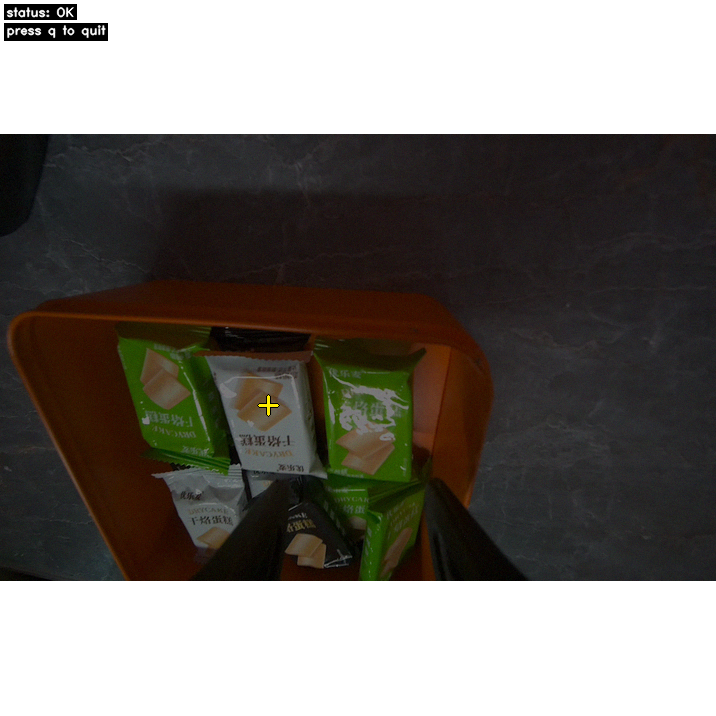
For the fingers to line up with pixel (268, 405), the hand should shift 1.7 inches to the left.
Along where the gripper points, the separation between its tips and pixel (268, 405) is 1.5 inches.
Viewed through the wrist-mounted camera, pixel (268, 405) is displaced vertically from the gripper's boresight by 0.4 inches up.
